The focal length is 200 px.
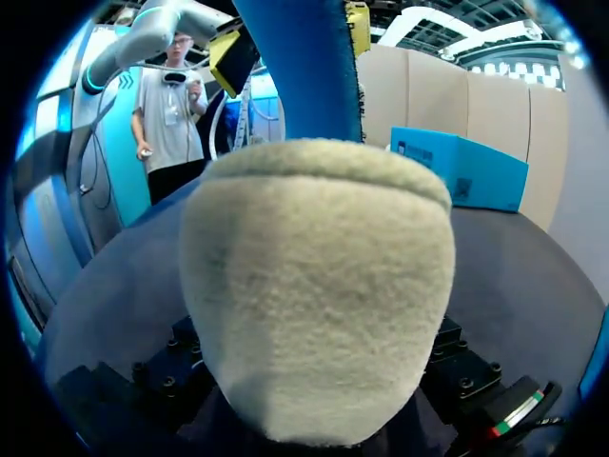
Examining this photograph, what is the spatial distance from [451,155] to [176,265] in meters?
0.467

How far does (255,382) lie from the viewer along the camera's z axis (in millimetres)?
43

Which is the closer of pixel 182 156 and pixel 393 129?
pixel 393 129

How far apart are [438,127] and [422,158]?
183.6 centimetres

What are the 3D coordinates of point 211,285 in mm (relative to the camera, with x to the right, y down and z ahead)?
(-27, 13, 45)

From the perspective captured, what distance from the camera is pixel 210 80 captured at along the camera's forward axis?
62.35 inches

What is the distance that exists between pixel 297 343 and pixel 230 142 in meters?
2.202

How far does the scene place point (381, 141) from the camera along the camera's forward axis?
5.862 feet

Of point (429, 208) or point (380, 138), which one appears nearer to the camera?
point (429, 208)

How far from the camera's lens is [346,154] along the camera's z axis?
0.138ft

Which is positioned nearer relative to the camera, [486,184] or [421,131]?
[486,184]

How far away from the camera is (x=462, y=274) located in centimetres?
17.2

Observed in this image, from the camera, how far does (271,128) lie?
1.823 m

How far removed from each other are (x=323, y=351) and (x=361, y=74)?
2.127m

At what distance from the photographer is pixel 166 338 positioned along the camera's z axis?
4.22 inches

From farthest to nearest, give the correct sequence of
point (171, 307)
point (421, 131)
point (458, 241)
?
point (421, 131), point (458, 241), point (171, 307)

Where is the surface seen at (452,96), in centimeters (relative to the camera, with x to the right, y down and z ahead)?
(142.8, -146.1, 138.9)

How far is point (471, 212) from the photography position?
12.36 inches

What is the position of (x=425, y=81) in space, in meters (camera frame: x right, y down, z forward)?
(1.091, -1.547, 1.367)

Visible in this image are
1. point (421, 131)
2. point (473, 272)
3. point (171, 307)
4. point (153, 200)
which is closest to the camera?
point (171, 307)

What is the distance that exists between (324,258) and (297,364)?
0.028 meters

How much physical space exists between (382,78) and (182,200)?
2.007 metres

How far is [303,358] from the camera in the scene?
42mm
